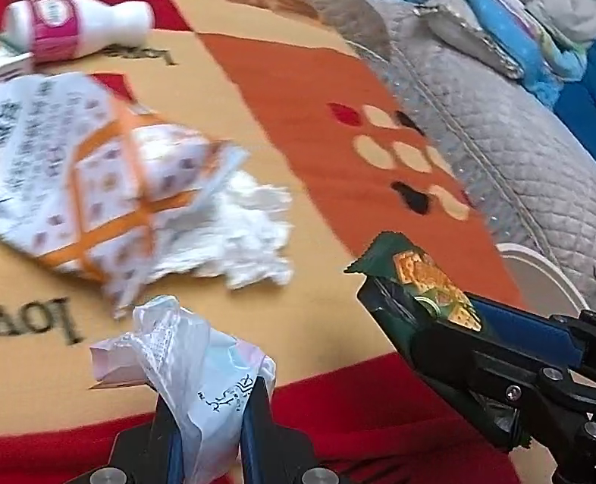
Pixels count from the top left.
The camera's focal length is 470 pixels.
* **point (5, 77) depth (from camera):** 24.2 centimetres
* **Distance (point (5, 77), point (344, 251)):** 23.9 centimetres
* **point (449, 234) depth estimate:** 33.0 centimetres
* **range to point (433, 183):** 36.7 centimetres
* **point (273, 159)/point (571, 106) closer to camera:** point (273, 159)
